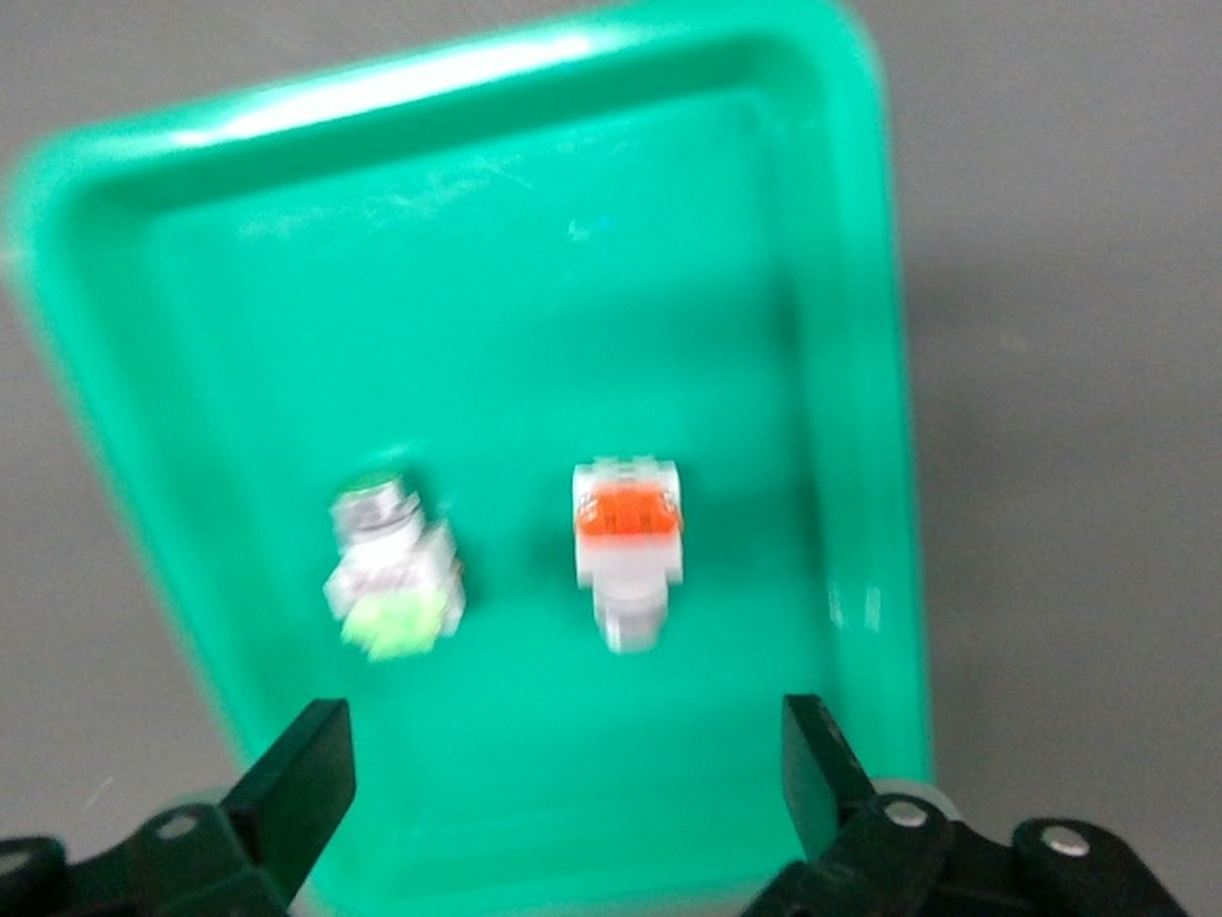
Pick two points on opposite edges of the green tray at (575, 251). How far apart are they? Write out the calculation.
True size ≈ 26.9 cm
Edge pixels: (150, 571), (907, 396)
Apparent size = √((907 - 150)² + (571 - 396)²) = 777 px
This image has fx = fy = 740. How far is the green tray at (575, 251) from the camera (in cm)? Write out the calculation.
Depth = focal length × true size / apparent size = 740 × 26.9 / 777 = 25.6 cm
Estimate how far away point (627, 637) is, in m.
0.27
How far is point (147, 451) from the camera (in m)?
0.25
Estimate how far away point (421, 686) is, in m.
0.31
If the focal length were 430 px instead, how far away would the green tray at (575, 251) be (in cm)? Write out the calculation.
Depth = focal length × true size / apparent size = 430 × 26.9 / 777 = 14.9 cm
